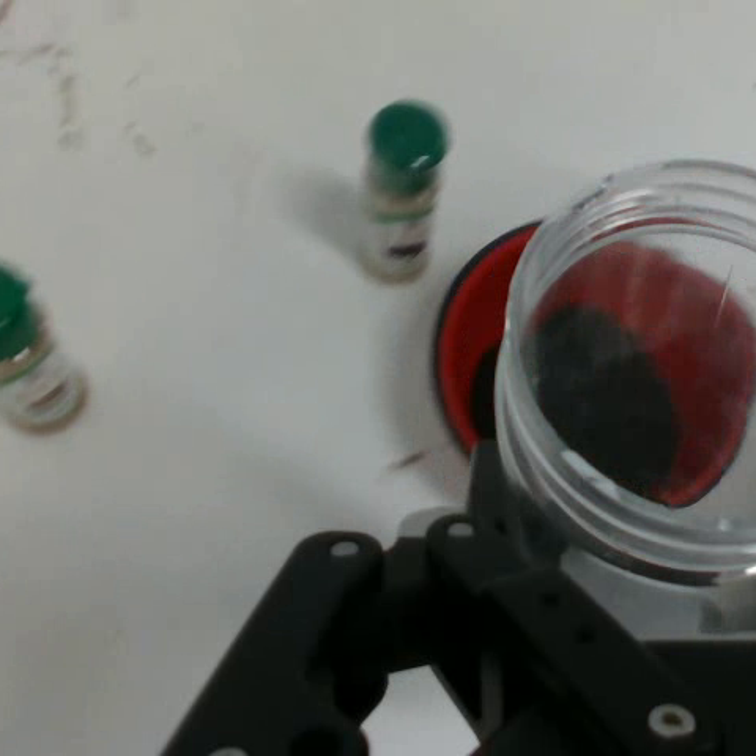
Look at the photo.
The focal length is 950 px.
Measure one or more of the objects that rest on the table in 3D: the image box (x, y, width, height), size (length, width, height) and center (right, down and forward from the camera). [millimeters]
green-capped glass bottle: [362, 101, 87, 178]; [40, 34, 104]; [13, -84, 470] mm

